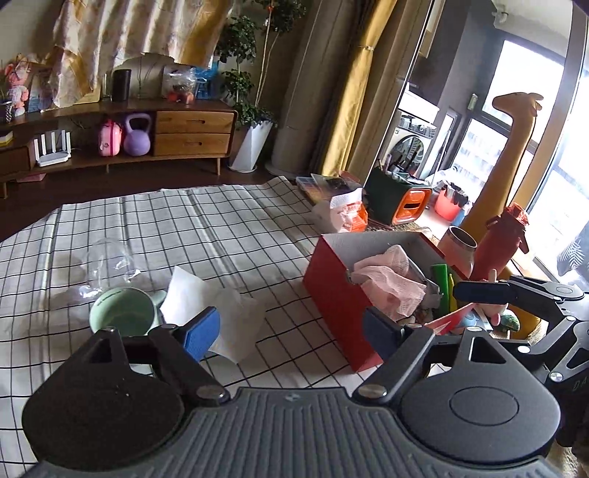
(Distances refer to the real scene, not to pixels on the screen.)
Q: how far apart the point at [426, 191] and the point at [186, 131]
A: 1.4 meters
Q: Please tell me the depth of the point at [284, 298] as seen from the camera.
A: 0.5 meters
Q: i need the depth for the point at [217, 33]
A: 1.3 meters
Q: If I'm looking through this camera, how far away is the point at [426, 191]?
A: 0.8 meters
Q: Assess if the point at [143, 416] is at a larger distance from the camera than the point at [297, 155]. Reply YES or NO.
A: NO
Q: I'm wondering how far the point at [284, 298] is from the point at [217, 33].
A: 1.7 meters
